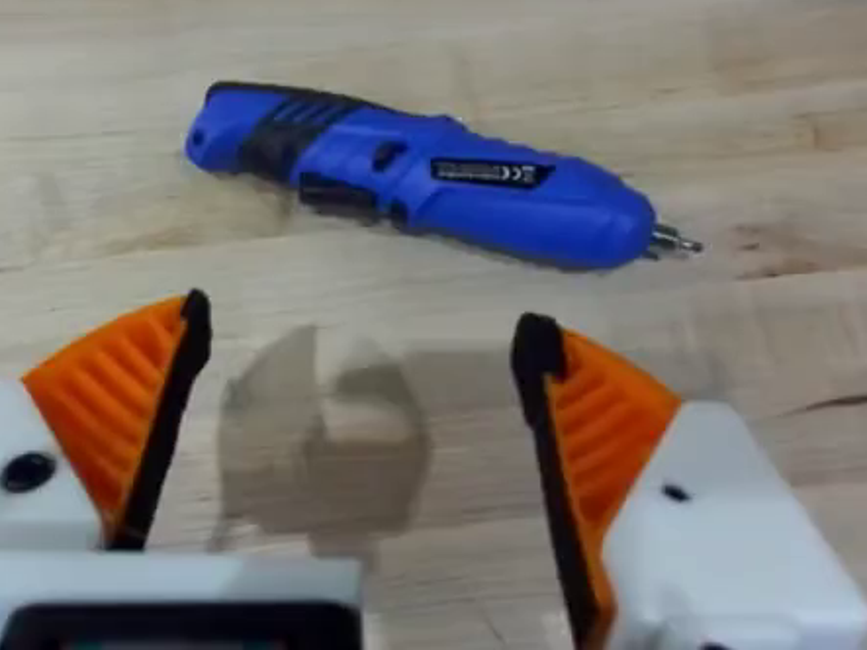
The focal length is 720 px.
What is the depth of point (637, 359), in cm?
31.7
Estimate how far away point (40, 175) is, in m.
0.348
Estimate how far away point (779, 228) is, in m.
0.328
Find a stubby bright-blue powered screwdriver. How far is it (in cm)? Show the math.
Pixel: (372, 161)
Edge pixels: (195, 119), (677, 232)
Size in pixels = sqrt((677 - 195)^2 + (232 - 119)^2) = 495 px
Physical size ≈ 22.1 cm
Depth = focal length * physical size / size in pixels = 720 * 22.1 / 495 = 32.1 cm
